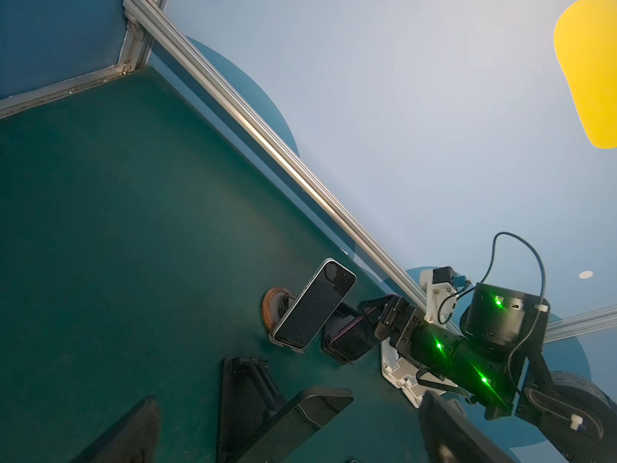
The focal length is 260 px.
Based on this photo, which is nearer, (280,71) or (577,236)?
(280,71)

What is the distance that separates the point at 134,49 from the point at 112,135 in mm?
211

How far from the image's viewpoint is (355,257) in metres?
0.68

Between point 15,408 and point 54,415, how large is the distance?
0.03 m

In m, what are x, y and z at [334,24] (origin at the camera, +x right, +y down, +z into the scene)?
(0.038, -0.306, 0.430)

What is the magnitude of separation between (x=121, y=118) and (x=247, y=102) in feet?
0.69

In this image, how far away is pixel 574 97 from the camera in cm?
45.4

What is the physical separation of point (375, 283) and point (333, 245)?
16.6 cm

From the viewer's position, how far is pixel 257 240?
0.46 metres

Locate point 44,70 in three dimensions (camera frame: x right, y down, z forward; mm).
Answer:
(-357, -204, 336)

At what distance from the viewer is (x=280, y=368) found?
0.37 meters

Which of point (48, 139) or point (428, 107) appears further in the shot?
point (428, 107)

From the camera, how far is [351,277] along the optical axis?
385 mm

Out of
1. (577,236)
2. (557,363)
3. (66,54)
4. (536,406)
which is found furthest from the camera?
(557,363)

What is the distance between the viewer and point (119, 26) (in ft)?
1.38

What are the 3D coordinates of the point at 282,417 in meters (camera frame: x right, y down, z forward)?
(-0.023, 0.153, 0.219)

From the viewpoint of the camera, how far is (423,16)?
41.5cm

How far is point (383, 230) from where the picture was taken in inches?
25.48

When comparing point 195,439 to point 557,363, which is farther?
point 557,363

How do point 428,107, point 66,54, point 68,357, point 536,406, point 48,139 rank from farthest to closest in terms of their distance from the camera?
point 428,107 → point 66,54 → point 48,139 → point 536,406 → point 68,357

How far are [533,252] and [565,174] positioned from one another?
184 millimetres

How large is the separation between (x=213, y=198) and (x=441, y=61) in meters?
0.43

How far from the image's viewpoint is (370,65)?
0.46 metres
